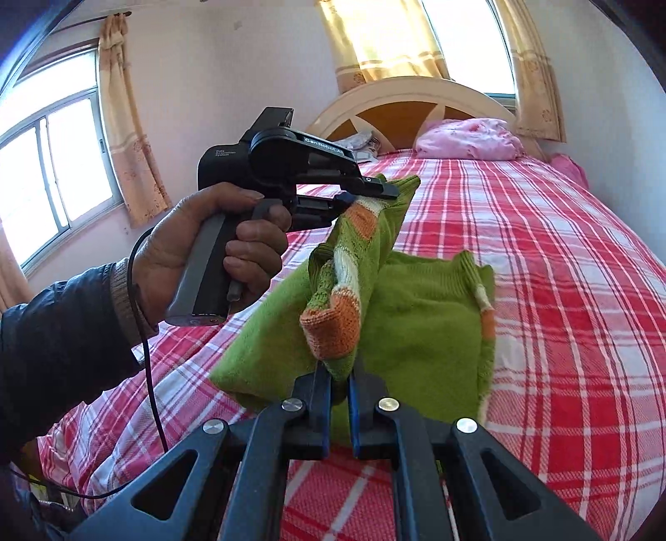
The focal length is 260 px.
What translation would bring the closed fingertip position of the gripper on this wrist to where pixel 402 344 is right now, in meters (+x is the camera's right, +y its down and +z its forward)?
(0.052, 0.009, 0.067)

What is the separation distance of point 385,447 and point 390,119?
1.800 m

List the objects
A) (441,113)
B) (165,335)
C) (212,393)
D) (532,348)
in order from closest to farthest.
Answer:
(532,348)
(212,393)
(165,335)
(441,113)

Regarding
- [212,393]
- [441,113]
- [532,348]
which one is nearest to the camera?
[532,348]

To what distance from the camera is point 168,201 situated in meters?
1.421

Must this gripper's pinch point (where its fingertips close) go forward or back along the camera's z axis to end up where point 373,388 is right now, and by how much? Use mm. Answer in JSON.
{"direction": "back", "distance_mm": 39}

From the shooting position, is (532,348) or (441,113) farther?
(441,113)

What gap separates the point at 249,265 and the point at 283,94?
214.2cm

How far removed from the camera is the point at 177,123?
1382mm

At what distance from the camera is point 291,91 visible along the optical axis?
5.135 ft

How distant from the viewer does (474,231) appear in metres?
0.381

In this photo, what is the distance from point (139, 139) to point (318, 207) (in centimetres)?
174.4

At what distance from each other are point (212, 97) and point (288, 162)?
237.2cm

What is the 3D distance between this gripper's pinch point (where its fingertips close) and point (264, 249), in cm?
8.0

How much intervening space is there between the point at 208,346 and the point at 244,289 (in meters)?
0.171

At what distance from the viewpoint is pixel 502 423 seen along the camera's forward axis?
0.440ft

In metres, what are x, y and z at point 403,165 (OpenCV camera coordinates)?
(0.311, -0.554, 1.041)

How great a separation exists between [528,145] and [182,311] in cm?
180.8

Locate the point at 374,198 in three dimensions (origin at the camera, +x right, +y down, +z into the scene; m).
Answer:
(0.034, -0.076, 0.209)

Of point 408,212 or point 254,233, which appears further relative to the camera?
point 408,212

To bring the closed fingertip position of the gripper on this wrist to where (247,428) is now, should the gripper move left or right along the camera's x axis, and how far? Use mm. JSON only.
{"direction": "left", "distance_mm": 29}

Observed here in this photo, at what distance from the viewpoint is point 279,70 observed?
57.76 inches

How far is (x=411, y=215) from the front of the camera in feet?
1.611

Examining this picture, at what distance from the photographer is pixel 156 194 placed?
1258mm

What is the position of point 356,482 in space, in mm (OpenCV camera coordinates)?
(13, 121, 126)

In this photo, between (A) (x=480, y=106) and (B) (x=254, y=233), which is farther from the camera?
(A) (x=480, y=106)

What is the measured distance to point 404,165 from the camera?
103.6 cm
